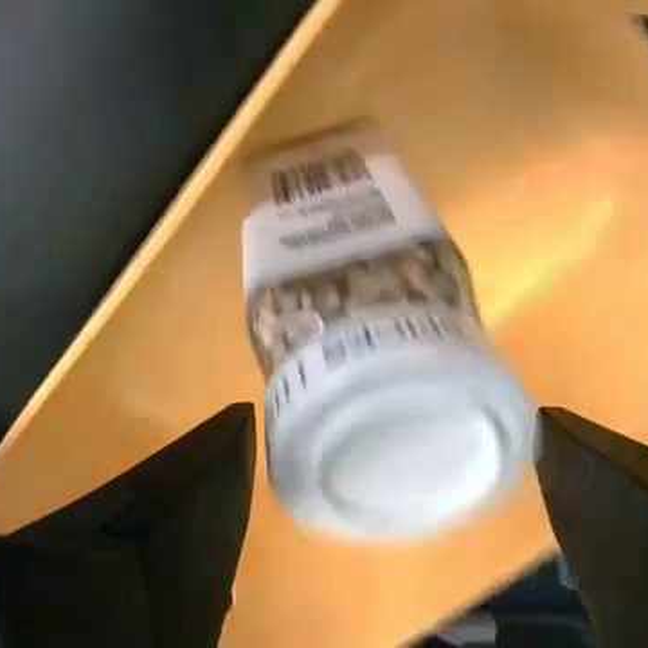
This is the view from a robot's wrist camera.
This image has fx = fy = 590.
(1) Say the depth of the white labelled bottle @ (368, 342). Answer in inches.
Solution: 3.5
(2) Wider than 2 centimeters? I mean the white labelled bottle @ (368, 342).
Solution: yes
